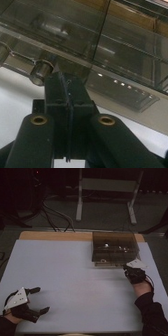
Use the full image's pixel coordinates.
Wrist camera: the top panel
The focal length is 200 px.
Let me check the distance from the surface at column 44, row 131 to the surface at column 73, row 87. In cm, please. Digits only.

3.0

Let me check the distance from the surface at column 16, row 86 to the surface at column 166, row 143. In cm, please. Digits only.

15.7

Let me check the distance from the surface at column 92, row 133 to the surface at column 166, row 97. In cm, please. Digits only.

4.3

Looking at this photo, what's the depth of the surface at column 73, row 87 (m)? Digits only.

0.090

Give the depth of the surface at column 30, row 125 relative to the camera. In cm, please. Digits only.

6.6

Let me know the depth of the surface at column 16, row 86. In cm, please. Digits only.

18.6

